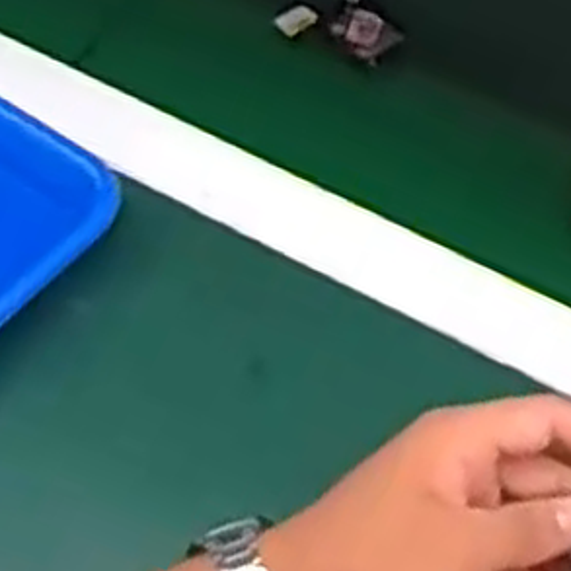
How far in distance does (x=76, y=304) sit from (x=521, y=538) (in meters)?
0.216

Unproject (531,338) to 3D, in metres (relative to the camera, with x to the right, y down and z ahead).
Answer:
(0.109, 0.024, 0.604)

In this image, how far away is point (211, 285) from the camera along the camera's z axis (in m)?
0.585

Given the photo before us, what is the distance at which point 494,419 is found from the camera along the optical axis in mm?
474

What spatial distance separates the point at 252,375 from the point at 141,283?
0.200 feet

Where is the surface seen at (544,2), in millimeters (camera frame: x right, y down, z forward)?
(157, -172, 810)

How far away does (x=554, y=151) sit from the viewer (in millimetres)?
657

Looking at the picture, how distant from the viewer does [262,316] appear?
23.13 inches

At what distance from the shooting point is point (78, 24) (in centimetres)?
69.6

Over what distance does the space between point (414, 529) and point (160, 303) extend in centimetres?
17.5

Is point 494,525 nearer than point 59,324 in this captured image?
Yes

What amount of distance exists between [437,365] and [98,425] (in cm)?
14.4

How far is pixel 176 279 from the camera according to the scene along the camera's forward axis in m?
0.585

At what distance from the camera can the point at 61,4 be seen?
0.702 metres

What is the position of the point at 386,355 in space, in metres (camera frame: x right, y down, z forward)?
(0.044, 0.030, 0.586)

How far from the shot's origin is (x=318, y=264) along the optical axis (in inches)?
23.94

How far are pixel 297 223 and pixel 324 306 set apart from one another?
2.68 inches

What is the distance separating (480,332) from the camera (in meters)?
0.593
